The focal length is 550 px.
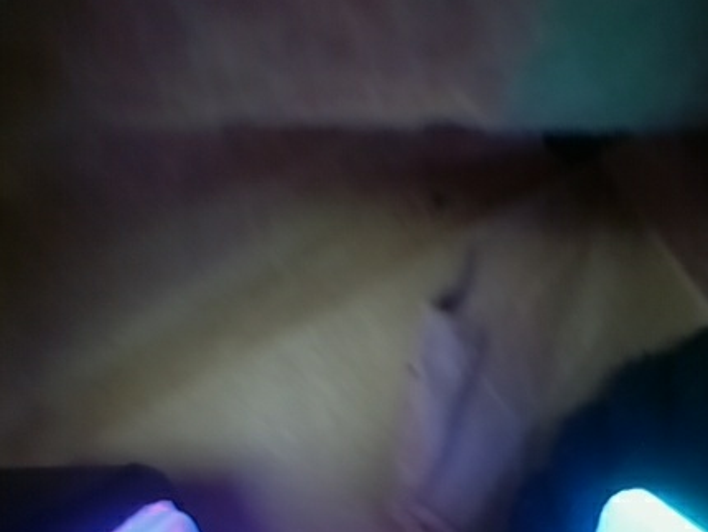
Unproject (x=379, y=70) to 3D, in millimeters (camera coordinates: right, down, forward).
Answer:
(4, -33, 95)

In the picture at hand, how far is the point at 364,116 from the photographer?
95mm

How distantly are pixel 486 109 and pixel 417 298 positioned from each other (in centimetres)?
3.5

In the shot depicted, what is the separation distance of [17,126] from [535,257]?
94 millimetres

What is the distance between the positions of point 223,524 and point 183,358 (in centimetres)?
2.6

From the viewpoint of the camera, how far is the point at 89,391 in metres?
0.086

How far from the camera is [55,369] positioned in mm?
87

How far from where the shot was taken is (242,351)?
0.284 feet

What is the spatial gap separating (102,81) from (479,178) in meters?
0.069

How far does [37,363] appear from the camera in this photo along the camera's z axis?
8.8 cm

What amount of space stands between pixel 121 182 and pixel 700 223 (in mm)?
99

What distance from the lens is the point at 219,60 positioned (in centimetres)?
9.7

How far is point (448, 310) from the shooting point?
87 mm

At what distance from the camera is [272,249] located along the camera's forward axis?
91mm

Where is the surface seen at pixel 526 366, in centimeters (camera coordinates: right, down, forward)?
(2.7, 1.6, 8.4)

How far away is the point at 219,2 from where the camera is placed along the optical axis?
0.321ft

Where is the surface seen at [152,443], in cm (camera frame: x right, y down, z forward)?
(-3.2, 2.8, 8.4)

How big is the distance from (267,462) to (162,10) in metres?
0.080
